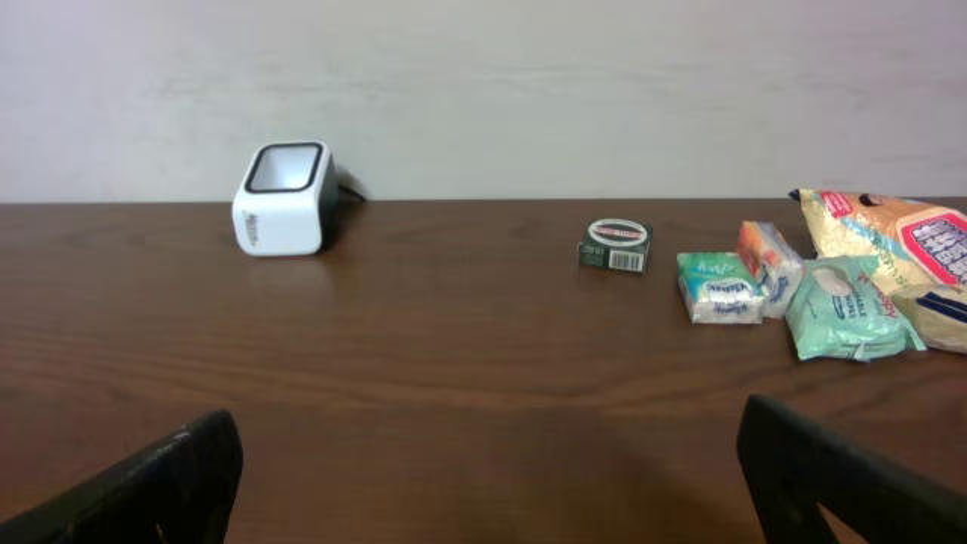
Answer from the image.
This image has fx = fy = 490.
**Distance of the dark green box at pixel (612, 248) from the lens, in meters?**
Its depth is about 0.454 m.

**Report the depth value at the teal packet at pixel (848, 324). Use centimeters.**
That's 34.1 cm.

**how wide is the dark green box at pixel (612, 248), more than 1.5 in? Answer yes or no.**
yes

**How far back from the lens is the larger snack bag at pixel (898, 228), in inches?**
16.7 in or so.

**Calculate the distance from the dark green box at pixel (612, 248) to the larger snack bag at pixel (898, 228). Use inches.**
About 9.7 in.

